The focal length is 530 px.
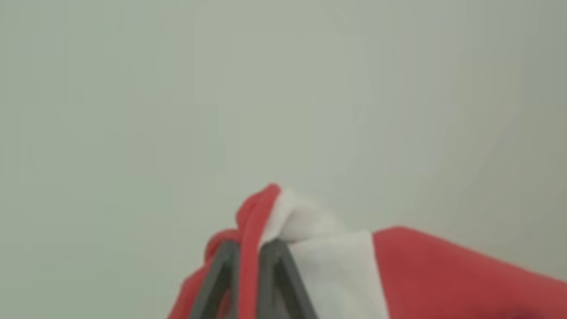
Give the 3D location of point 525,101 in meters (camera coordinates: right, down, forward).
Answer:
(0.265, -0.061, 0.613)

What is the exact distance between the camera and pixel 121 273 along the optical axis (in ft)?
1.317

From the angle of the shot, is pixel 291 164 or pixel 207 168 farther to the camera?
pixel 291 164

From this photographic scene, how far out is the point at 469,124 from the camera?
1.888 ft

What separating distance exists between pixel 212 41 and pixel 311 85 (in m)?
0.098

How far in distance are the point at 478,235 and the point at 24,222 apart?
0.475 m

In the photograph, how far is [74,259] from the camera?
1.251ft

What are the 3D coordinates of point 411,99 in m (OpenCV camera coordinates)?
(0.123, -0.056, 0.533)

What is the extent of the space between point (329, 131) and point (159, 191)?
165 millimetres

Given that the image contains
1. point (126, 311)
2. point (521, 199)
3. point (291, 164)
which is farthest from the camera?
point (521, 199)

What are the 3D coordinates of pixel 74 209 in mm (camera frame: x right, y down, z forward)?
(-155, 36, 380)

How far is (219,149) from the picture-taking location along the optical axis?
1.429 feet

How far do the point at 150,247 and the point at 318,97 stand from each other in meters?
0.196

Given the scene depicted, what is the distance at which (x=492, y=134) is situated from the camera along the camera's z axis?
23.38 inches

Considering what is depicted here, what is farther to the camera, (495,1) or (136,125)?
(495,1)

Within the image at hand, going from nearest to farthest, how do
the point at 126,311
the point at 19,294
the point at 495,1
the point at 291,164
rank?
the point at 19,294, the point at 126,311, the point at 291,164, the point at 495,1

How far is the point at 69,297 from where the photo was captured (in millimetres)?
381

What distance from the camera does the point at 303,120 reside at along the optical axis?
0.473 metres

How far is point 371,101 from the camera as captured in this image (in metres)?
0.508

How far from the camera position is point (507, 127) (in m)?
0.604

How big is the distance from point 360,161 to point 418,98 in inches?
3.44

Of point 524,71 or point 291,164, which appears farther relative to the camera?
point 524,71

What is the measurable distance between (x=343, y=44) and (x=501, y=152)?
0.791 feet
